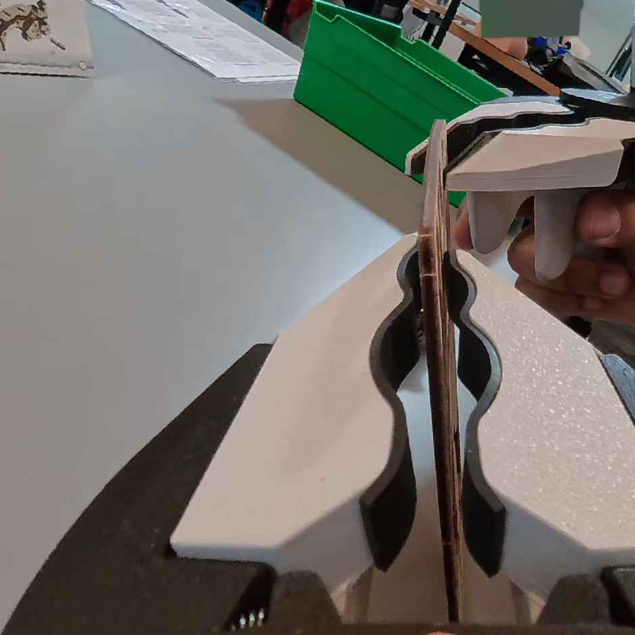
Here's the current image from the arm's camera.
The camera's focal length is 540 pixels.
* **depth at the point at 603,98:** 0.22 m.
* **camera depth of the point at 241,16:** 0.82 m.
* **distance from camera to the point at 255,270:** 0.33 m.
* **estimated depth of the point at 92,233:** 0.30 m.
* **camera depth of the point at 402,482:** 0.07 m.
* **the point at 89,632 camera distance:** 0.06 m.
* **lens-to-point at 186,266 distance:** 0.31 m.
